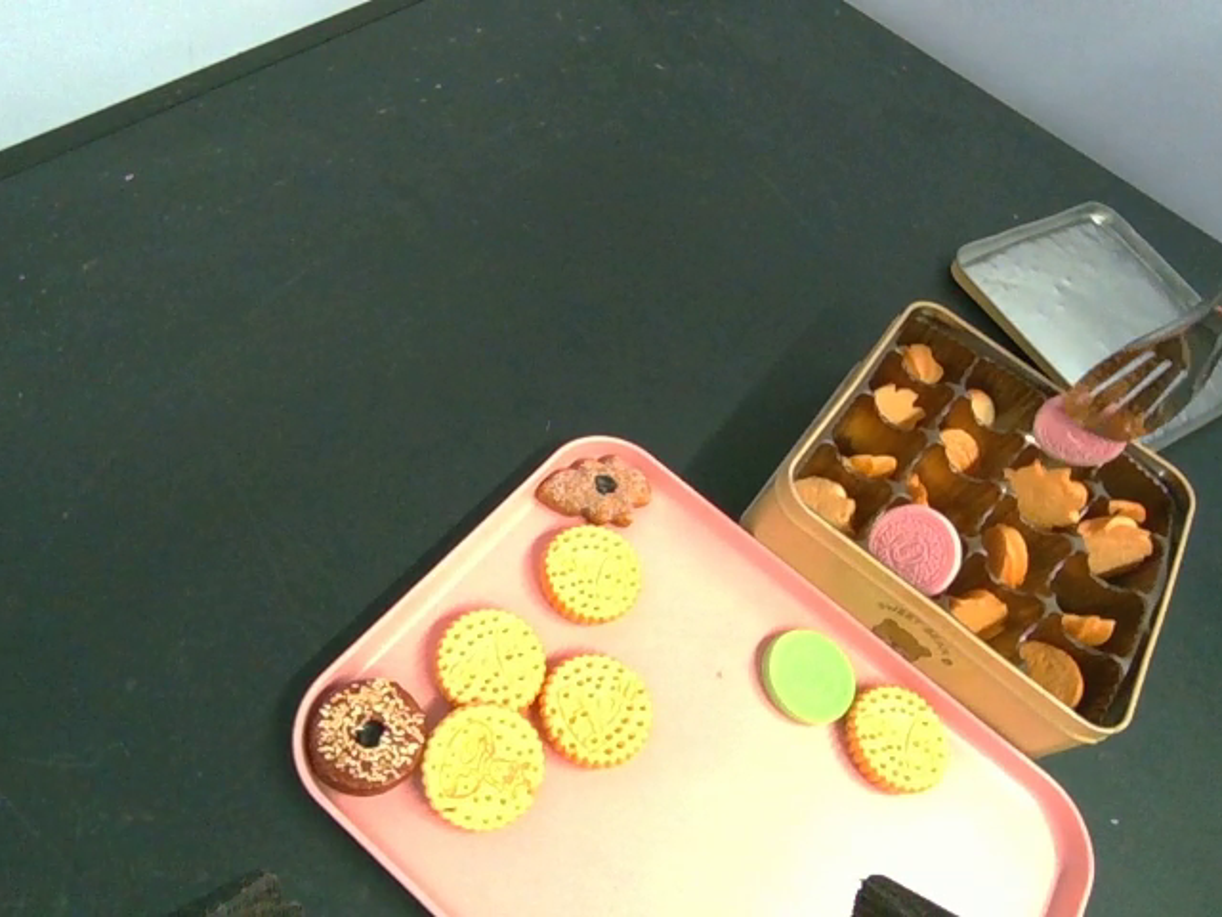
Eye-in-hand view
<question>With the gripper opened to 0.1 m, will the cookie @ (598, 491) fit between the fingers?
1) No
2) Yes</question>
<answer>2) Yes</answer>
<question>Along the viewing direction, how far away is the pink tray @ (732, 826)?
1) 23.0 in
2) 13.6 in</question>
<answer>2) 13.6 in</answer>
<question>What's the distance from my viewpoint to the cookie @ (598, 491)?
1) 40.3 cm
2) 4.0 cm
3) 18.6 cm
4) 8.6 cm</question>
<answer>1) 40.3 cm</answer>
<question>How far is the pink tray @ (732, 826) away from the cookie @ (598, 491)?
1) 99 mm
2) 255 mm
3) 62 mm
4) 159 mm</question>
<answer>4) 159 mm</answer>
